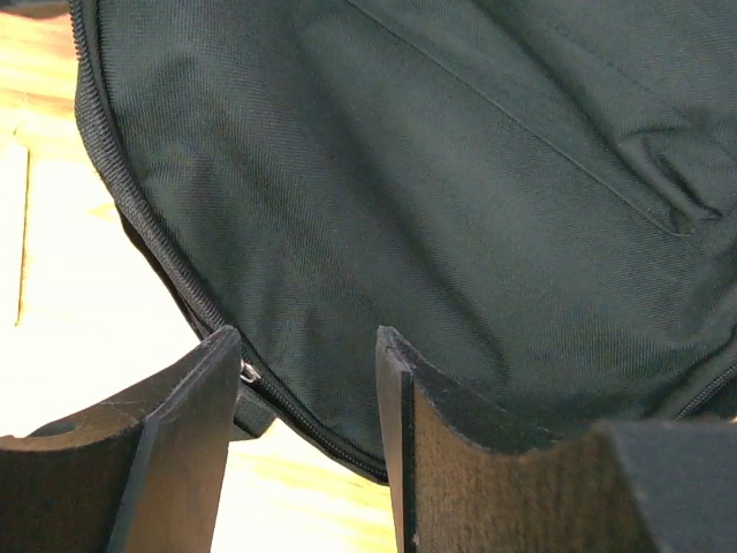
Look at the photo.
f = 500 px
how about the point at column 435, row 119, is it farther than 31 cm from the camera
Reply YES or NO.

NO

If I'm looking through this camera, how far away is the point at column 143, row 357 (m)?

Estimated at 0.313 m.

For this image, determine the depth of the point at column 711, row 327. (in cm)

Close to 22.8 cm.

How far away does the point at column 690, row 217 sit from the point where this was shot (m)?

It's roughly 0.231 m from the lens.

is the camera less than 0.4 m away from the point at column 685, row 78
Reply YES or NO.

YES

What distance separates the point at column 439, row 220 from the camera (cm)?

22.9 cm.

